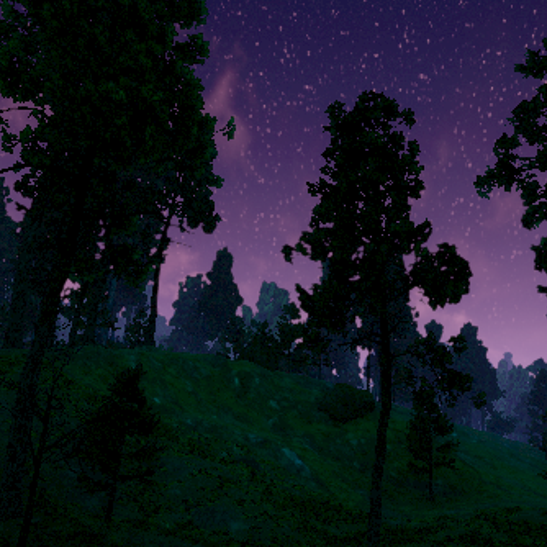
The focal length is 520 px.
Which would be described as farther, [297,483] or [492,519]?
[297,483]

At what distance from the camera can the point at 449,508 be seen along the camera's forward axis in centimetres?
3808

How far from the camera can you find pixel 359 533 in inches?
1244

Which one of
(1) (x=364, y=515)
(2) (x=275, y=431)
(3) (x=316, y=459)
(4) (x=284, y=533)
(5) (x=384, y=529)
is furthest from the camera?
(2) (x=275, y=431)

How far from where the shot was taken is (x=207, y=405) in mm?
45934

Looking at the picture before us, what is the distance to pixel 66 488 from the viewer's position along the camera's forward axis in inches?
921

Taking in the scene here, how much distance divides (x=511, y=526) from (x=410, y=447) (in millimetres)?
14301

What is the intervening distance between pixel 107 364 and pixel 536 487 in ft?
135

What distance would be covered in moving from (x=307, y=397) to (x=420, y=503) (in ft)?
56.4

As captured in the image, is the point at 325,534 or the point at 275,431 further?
the point at 275,431

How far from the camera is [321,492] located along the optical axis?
37.4 m

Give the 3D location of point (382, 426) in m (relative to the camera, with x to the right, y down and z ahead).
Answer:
(5.15, 7.27, 24.13)

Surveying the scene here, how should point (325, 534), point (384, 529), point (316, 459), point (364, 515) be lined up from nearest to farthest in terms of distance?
1. point (325, 534)
2. point (384, 529)
3. point (364, 515)
4. point (316, 459)

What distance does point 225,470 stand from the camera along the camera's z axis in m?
32.4

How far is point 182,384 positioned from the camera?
4731 cm

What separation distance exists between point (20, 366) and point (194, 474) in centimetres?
1214

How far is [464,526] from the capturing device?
98.7 ft

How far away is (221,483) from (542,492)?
33500 millimetres

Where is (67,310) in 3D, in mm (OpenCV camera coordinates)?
(-30500, 5778, 79472)

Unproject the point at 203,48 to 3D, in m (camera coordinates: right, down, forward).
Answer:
(-2.62, -8.55, 20.64)

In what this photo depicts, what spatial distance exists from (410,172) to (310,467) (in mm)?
26180

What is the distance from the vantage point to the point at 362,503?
124 feet

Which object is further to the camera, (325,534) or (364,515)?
(364,515)
